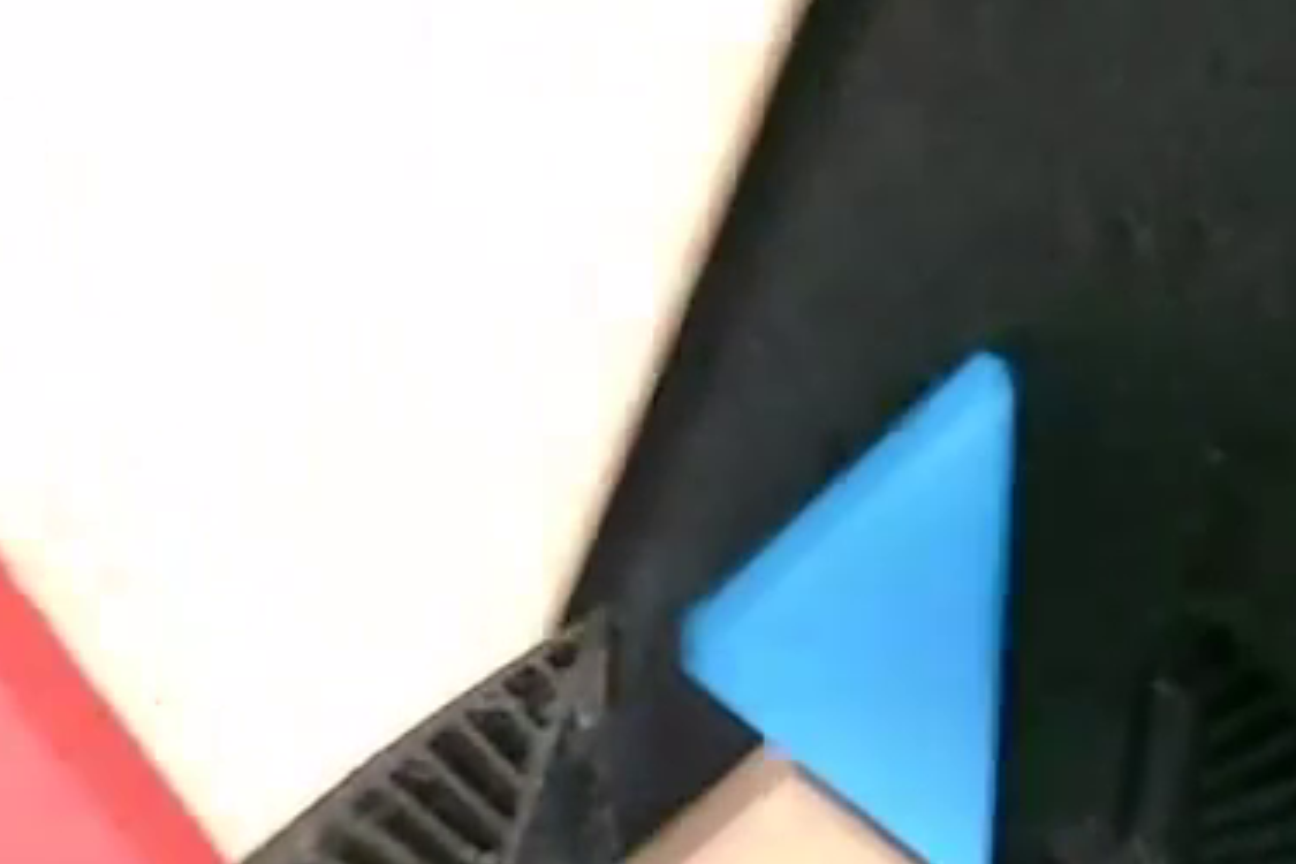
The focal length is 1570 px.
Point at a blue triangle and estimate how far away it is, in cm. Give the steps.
Position in the image: (851, 641)
Endpoints: (694, 606), (1005, 623)
Span in the image = √((1005 − 694)² + (623 − 606)²) = 311 px
Actual span ≈ 2.5 cm
Depth = focal length × actual span / span in the image = 1570 × 2.5 / 311 = 12.6 cm
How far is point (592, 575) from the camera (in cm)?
13.1
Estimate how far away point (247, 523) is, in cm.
12.6
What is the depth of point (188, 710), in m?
0.13
